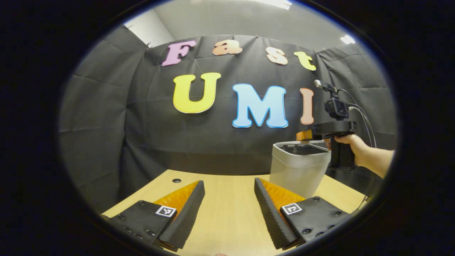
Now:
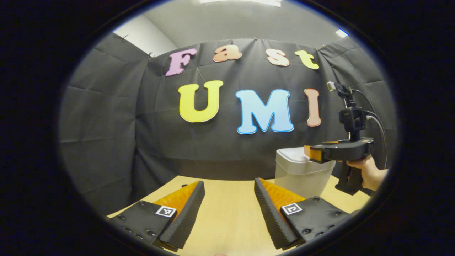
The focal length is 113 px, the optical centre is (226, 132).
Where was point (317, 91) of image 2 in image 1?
[312, 91]
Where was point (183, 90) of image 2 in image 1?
[179, 80]
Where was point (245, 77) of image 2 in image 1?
[243, 72]
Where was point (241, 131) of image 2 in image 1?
[236, 125]
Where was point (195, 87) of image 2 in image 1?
[192, 78]
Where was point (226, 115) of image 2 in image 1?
[222, 108]
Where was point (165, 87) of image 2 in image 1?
[160, 77]
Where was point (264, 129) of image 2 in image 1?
[259, 124]
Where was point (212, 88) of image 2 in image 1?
[209, 80]
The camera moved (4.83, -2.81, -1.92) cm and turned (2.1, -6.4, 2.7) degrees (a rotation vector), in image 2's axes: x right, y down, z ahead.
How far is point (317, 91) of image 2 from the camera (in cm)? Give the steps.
Match in image 1: (312, 91)
Lens distortion: too large to triangulate
Depth ≈ 74.2 cm
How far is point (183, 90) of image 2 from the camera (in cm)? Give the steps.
Match in image 1: (179, 80)
Lens distortion: too large to triangulate
Depth ≈ 83.3 cm
